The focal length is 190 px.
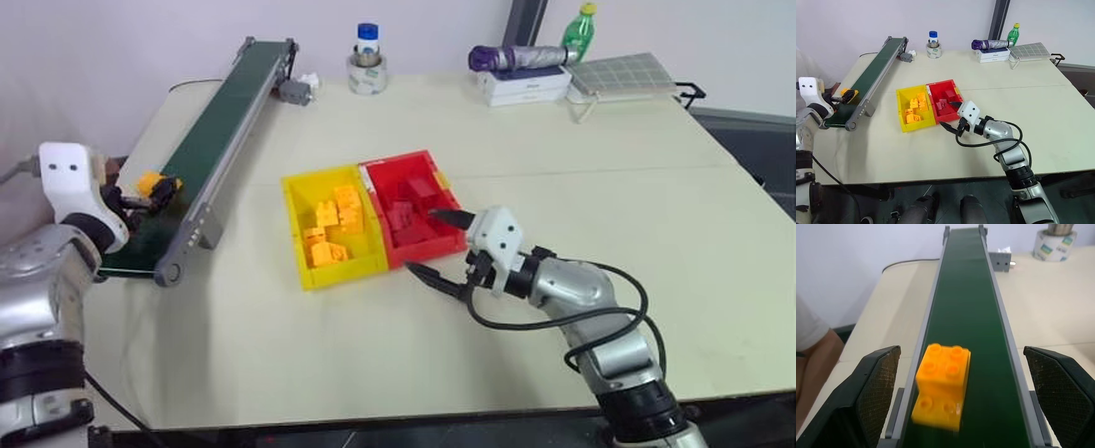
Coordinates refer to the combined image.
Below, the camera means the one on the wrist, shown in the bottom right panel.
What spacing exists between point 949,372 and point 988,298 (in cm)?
13.6

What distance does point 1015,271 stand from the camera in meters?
0.456

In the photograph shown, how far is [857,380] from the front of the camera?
6.5 centimetres

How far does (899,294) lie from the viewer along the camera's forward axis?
16.94 inches

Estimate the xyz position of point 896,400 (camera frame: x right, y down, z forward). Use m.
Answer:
(-0.031, 0.041, 0.117)

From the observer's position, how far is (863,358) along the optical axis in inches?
3.05

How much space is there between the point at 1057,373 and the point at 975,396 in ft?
0.195

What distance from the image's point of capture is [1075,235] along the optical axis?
0.459 m

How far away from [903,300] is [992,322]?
0.895 feet

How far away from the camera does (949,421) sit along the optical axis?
0.351 feet

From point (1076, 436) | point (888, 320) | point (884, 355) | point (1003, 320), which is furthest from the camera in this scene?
point (888, 320)

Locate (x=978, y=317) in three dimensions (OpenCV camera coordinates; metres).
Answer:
(0.034, -0.020, 0.192)

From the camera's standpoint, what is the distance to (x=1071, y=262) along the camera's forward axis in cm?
46.8

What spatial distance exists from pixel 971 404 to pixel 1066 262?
51.3cm

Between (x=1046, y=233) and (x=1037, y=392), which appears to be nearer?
(x=1037, y=392)

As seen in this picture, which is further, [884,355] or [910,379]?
[910,379]

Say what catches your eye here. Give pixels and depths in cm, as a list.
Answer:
- conveyor [971, 294]: 22.9 cm

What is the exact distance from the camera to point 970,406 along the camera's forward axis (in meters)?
0.116
